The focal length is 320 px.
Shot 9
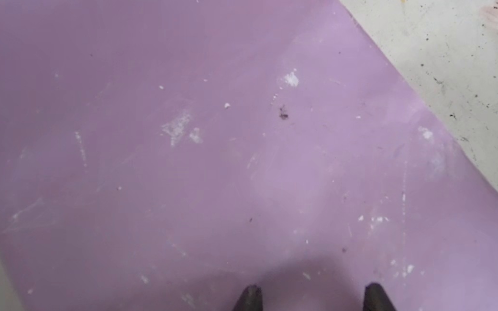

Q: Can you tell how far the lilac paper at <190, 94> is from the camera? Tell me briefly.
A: Roughly 11.9 cm.
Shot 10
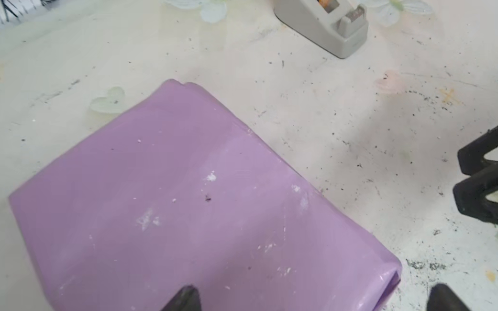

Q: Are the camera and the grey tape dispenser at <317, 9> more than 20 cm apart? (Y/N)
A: Y
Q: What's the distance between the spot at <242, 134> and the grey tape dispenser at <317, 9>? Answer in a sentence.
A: I get 19.9 cm.
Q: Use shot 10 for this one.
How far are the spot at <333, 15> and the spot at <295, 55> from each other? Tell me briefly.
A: Best guess: 6.0 cm.
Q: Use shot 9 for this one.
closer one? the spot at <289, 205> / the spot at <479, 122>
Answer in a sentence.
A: That's the spot at <289, 205>.
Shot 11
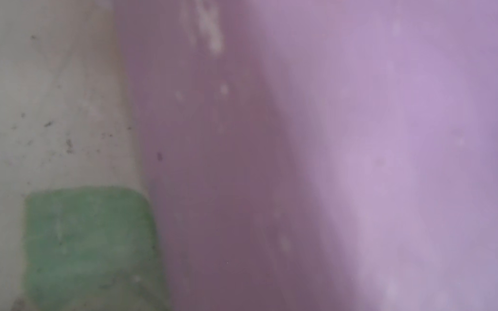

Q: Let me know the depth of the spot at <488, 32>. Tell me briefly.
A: Approximately 4.3 cm.
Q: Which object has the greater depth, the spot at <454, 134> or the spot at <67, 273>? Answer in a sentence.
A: The spot at <67, 273>, it's more distant.
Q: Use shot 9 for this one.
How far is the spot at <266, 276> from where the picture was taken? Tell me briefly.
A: Roughly 10.1 cm.
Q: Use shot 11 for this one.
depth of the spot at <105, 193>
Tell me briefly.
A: Somewhere near 9.7 cm.
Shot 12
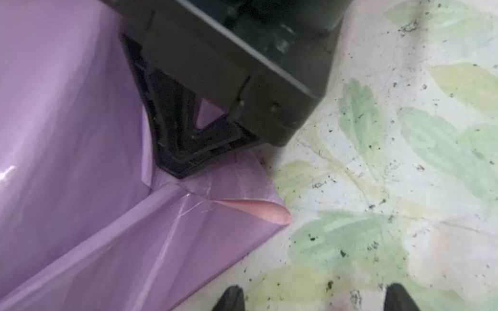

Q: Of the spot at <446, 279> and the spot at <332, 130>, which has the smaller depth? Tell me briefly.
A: The spot at <446, 279>, it seems.
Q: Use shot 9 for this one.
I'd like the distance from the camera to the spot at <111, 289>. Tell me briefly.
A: Maybe 10.2 cm.
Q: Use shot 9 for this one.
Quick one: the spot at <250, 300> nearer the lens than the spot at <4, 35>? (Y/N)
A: Y
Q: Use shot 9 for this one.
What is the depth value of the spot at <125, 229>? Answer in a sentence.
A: That's 10.7 cm.
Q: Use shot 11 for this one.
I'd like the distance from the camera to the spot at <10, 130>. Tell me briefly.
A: About 9.5 cm.
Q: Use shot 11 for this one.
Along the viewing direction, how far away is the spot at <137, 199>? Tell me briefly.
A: 9.9 cm from the camera.
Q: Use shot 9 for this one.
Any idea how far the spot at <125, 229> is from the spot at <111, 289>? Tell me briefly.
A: 1.5 cm
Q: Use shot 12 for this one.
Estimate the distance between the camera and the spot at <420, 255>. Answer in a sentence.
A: It's 12.7 cm away.
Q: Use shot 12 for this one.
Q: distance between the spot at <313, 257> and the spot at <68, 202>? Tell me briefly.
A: Approximately 9.6 cm.
